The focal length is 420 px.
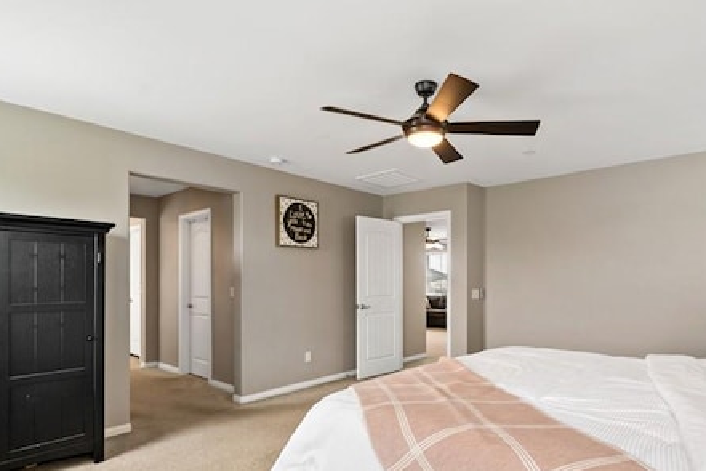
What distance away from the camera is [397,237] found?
5.70 metres

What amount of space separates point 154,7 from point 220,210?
3.13 meters

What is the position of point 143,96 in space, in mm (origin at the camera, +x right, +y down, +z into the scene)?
(-1362, -886, 2979)

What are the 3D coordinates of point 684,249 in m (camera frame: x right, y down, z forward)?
(3.14, 0.14, 3.78)

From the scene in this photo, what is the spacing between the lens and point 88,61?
255cm

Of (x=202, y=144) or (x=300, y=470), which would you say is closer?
(x=300, y=470)

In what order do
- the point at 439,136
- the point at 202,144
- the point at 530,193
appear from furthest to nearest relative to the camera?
the point at 530,193 → the point at 202,144 → the point at 439,136

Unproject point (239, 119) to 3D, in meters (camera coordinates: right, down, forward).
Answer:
(-0.83, -0.84, 3.32)

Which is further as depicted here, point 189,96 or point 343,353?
point 343,353

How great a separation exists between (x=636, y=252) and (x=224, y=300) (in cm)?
443

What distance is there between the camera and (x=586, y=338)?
427 centimetres

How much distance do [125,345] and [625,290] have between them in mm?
4661

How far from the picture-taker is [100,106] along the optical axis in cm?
315

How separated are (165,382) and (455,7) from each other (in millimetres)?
4993

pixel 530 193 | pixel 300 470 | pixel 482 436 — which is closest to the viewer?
pixel 482 436

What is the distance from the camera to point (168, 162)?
387cm

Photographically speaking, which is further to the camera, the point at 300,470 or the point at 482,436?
the point at 300,470

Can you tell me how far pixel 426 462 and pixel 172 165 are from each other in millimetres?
3445

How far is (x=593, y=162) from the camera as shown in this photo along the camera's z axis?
4.17 m

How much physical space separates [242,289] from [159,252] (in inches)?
99.6

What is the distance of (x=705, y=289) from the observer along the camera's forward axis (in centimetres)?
363

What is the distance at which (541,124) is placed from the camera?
10.6ft

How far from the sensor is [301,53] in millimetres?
2381
